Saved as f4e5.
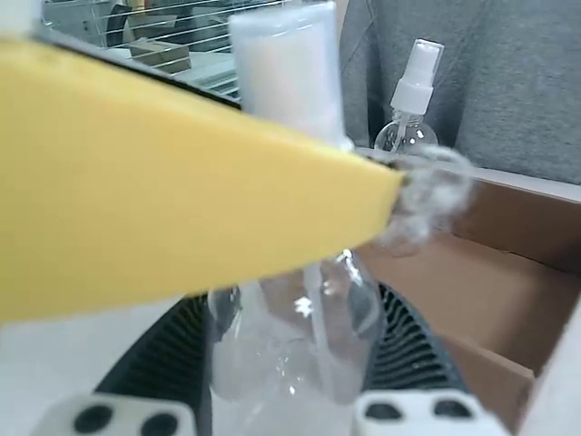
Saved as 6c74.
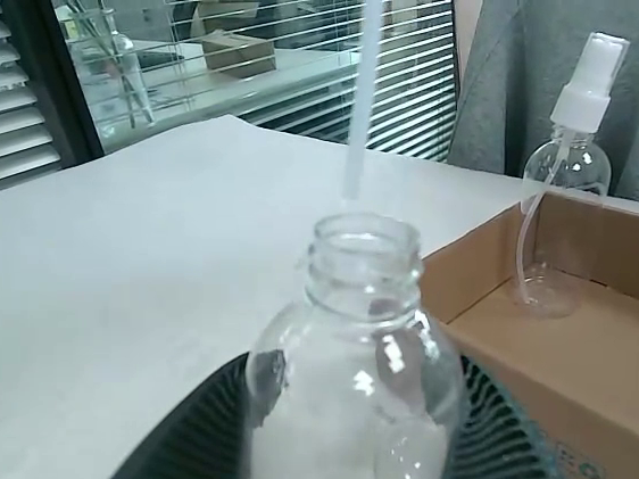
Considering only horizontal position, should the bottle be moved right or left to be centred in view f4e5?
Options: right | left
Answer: left
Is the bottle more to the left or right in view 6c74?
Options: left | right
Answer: right
